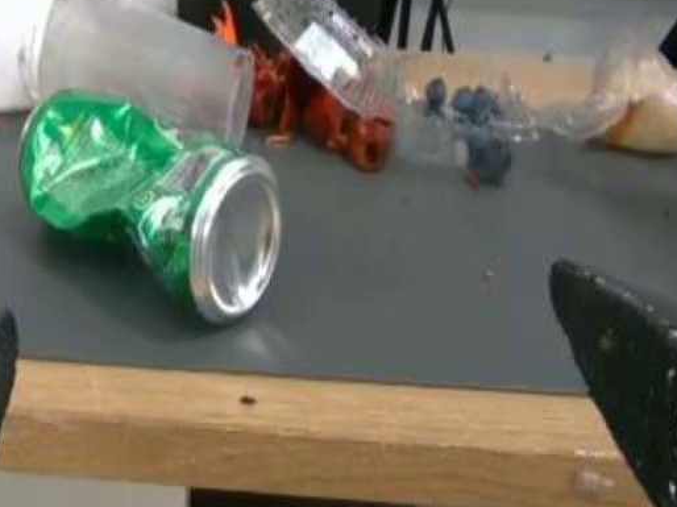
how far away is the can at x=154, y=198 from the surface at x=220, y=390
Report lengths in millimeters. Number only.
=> 69
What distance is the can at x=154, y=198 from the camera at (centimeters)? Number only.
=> 26.2
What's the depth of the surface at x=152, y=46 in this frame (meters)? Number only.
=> 0.408
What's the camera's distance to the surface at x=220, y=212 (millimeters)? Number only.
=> 250
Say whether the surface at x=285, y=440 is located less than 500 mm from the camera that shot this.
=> yes
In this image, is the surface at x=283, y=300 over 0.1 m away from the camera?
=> yes
